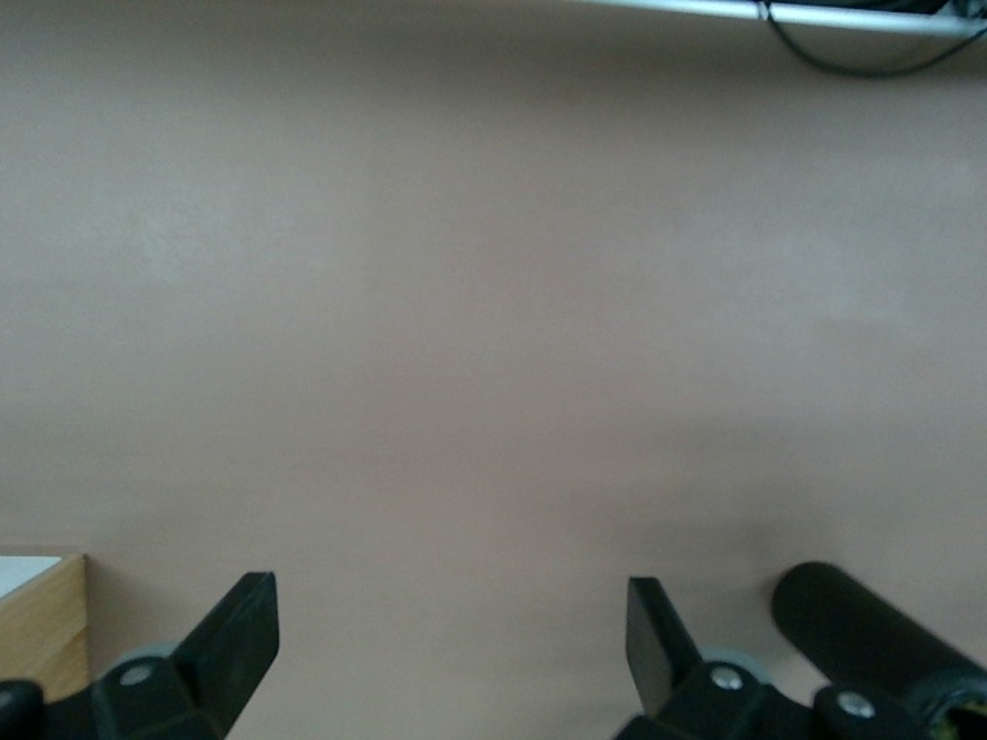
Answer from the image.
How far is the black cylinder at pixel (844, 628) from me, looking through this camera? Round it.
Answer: Looks like 21 inches.
